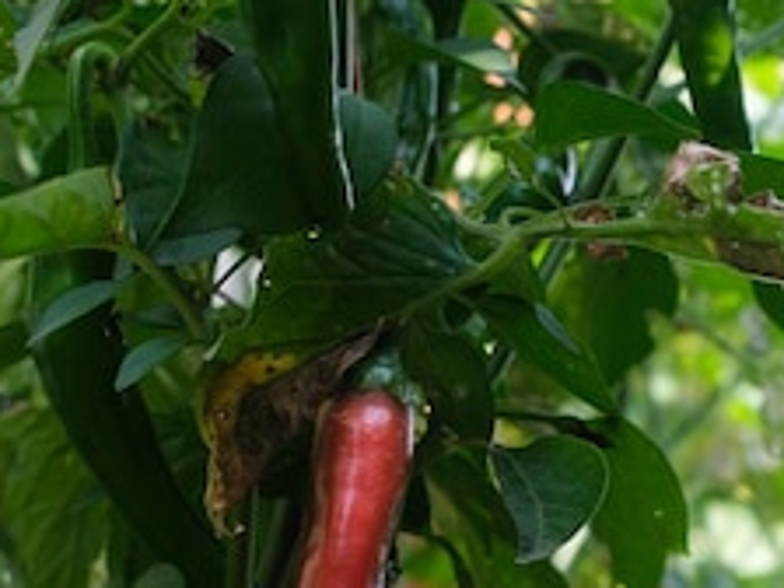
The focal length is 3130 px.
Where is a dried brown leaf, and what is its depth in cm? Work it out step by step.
Pixel: (264, 414)
Endpoints: (208, 512), (358, 334)
Apparent size = sqrt((358 - 208)^2 + (512 - 334)^2) = 233 px
Actual size ≈ 5.2 cm
Distance = focal length * actual size / apparent size = 3130 * 5.2 / 233 = 69.9 cm
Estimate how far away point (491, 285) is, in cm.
71.4
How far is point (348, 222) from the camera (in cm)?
68.0
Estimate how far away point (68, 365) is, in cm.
73.2
